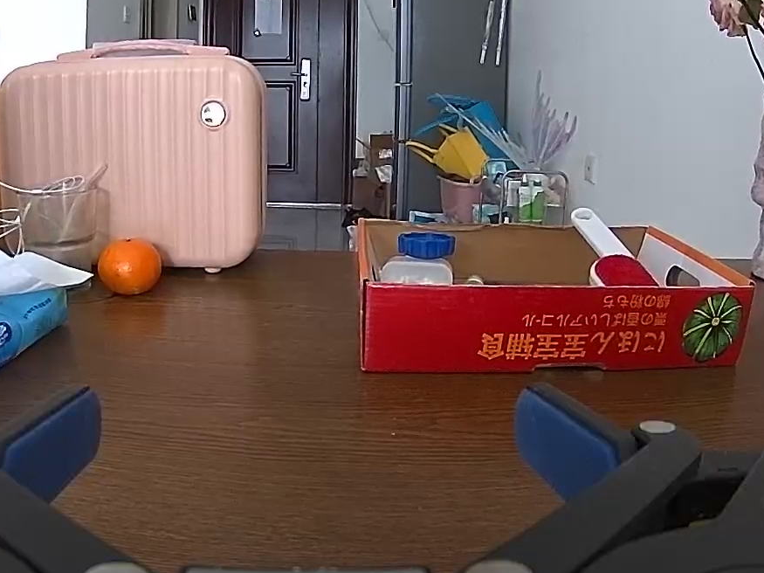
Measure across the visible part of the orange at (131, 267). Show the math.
Actual size ≈ 6.6 cm
Opposite edges: (97, 267), (161, 267)
Size in the image = 161 - 97 = 64 px
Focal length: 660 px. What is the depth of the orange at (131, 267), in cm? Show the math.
Distance = focal length · actual size / size in the image = 660 · 6.6 / 64 = 68.1 cm
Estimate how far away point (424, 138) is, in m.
3.119
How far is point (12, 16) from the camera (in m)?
2.749
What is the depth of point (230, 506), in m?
0.318
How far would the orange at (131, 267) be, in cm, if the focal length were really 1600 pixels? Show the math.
Distance = focal length · actual size / size in the image = 1600 · 6.6 / 64 = 165.0 cm
